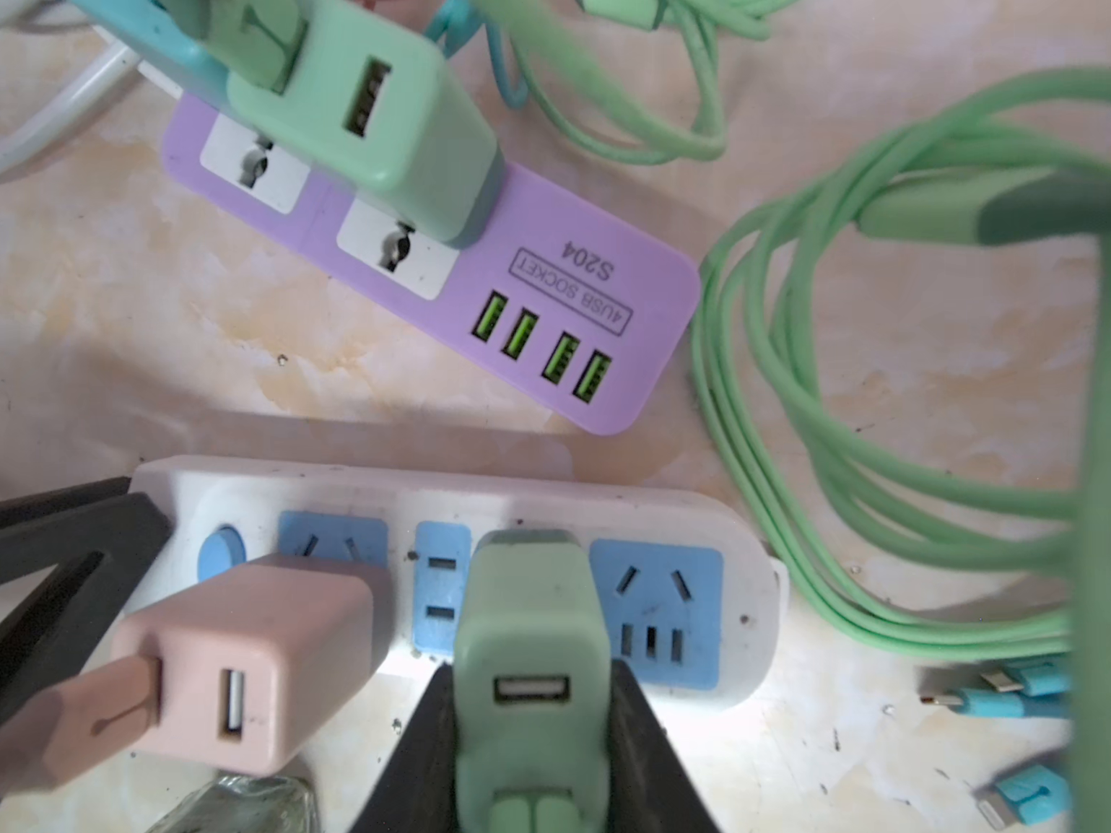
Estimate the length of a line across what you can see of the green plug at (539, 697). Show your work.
Real span ≈ 2.5 cm
Endpoints: (454, 697), (610, 697)
Span in the image = 610 - 454 = 156 px
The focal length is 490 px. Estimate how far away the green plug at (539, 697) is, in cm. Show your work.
Distance = focal length * real span / span in the image = 490 * 2.5 / 156 = 7.9 cm
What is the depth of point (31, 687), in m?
0.120
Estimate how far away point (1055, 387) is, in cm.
13.7
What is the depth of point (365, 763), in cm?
16.8
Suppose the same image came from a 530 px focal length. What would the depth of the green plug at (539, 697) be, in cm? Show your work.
Distance = focal length * real span / span in the image = 530 * 2.5 / 156 = 8.5 cm
